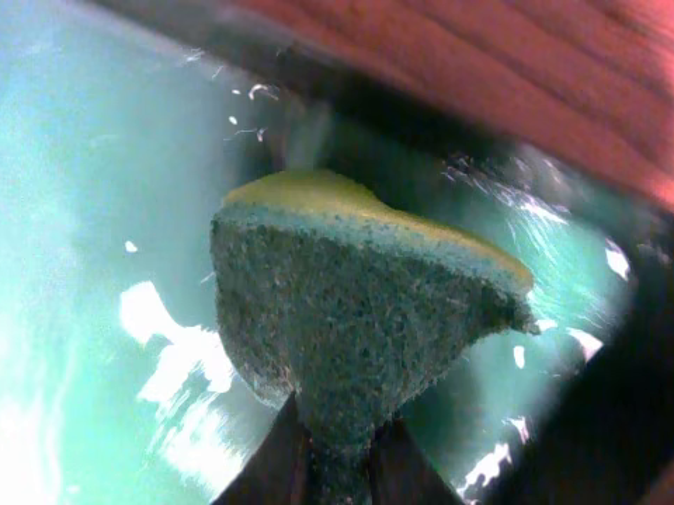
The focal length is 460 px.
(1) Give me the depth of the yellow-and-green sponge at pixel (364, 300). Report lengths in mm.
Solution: 79 millimeters
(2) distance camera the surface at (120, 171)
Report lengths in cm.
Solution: 10.9 centimeters
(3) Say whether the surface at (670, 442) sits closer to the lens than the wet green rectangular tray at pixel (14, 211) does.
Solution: no
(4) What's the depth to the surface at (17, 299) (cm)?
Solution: 11.8 centimeters
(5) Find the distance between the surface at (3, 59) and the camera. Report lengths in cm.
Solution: 10.1 centimeters
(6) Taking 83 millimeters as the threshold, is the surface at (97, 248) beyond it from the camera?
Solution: yes
